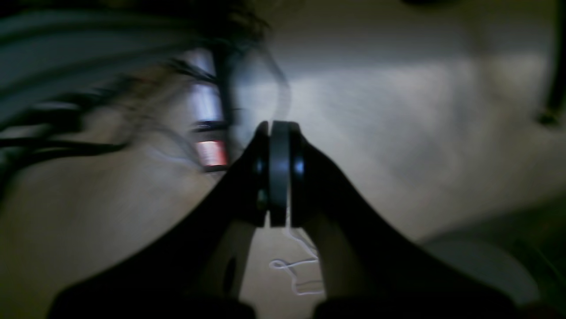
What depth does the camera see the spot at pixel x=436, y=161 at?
approximately 243 mm
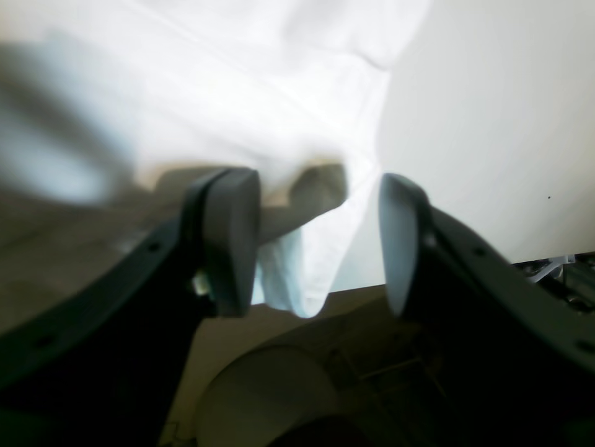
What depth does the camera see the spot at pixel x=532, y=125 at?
approximately 252 mm
